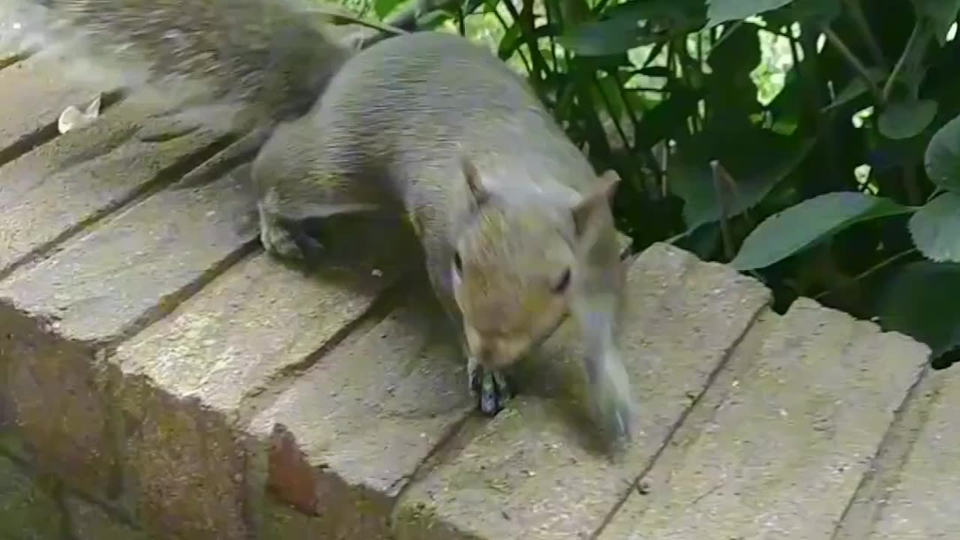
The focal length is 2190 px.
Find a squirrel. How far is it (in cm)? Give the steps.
Pixel: (463, 202)
Endpoints: (330, 84), (633, 403)
Apparent size = √((633 − 330)² + (403 − 84)²) = 440 px
Physical size ≈ 20.7 cm
Depth = focal length × physical size / apparent size = 2190 × 20.7 / 440 = 103.0 cm
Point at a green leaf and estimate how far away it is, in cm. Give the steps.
Pixel: (809, 226)
Endpoints: (730, 262), (913, 208)
Apparent size = √((913 − 730)² + (262 − 208)²) = 191 px
Physical size ≈ 9.1 cm
Depth = focal length × physical size / apparent size = 2190 × 9.1 / 191 = 104.3 cm
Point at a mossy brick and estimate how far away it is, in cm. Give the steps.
Pixel: (778, 433)
Endpoints: (600, 537), (902, 335)
Apparent size = √((902 − 600)² + (537 − 335)²) = 363 px
Physical size ≈ 16.4 cm
Depth = focal length × physical size / apparent size = 2190 × 16.4 / 363 = 98.9 cm
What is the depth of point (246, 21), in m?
1.14
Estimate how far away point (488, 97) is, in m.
1.07
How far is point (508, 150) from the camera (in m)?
1.03
